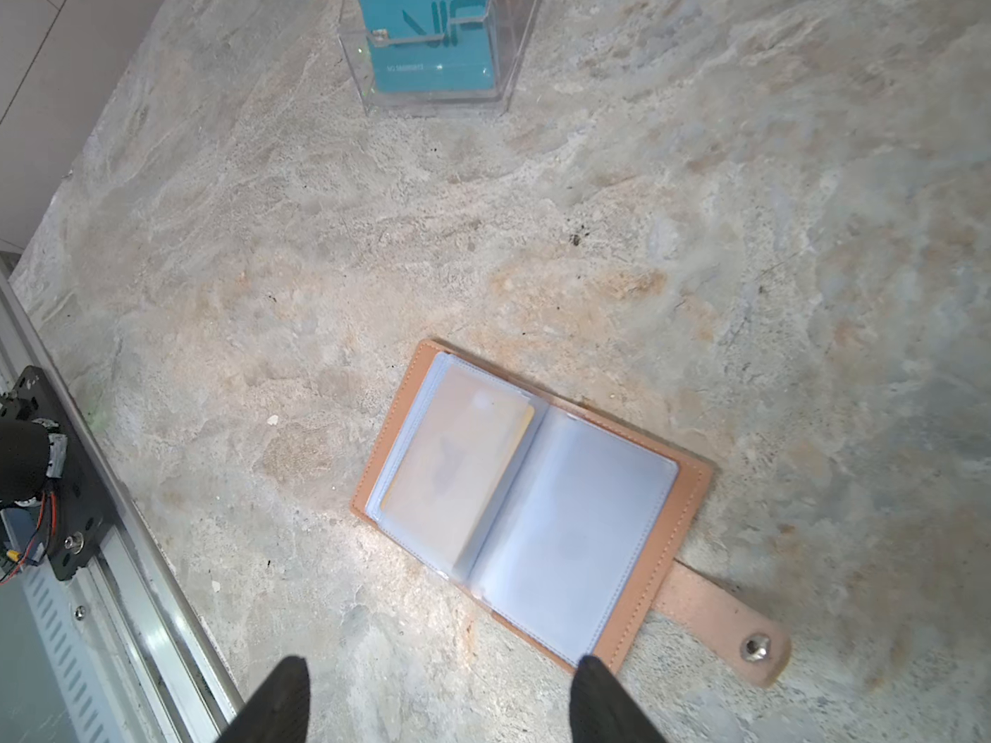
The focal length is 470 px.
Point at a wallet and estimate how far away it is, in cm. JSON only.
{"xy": [531, 496], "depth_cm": 23.3}
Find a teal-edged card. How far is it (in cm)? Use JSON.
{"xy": [419, 0], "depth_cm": 27.2}
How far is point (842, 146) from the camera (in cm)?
20.9
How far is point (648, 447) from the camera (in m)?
0.217
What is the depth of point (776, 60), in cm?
22.6
